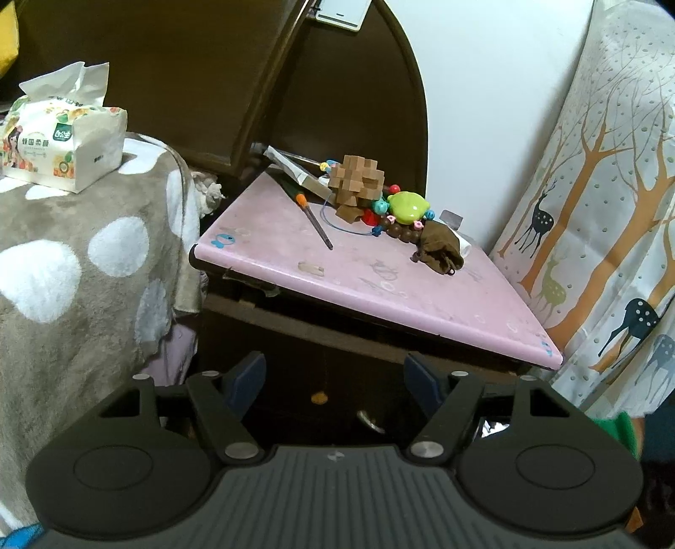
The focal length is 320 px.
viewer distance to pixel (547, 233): 43.7 cm.
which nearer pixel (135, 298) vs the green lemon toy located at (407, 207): Pixel (135, 298).
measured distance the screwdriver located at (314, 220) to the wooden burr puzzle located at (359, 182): 9.7 cm.
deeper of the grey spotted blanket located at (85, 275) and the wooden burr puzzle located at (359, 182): The wooden burr puzzle.
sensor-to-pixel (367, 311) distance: 29.3 cm.
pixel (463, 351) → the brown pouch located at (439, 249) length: 15.0 cm.
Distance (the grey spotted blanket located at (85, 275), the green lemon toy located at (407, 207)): 44.6 cm.
